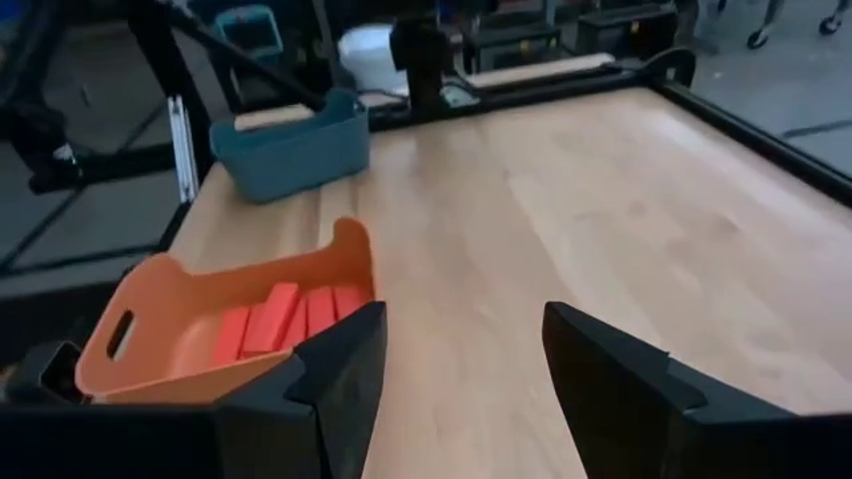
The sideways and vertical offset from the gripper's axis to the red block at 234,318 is 18.7 centimeters left and 14.6 centimeters down.
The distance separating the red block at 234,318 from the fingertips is 34.0 centimeters.
